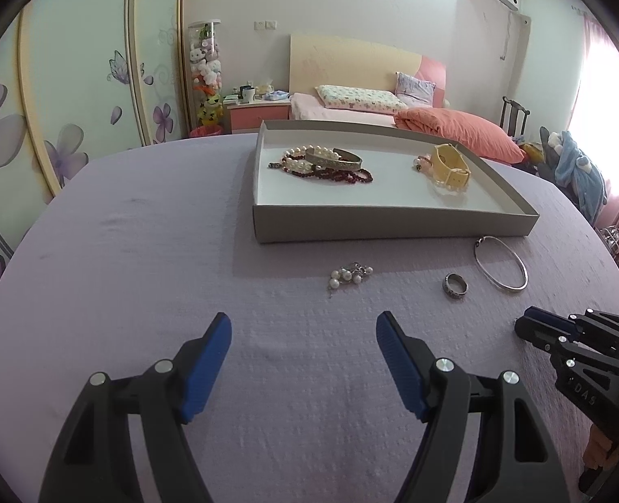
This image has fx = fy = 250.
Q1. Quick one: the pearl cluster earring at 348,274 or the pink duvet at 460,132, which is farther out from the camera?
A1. The pink duvet is further.

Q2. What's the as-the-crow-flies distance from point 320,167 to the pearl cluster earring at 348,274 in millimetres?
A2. Approximately 142 mm.

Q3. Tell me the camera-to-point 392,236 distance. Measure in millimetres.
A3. 197 mm from the camera.

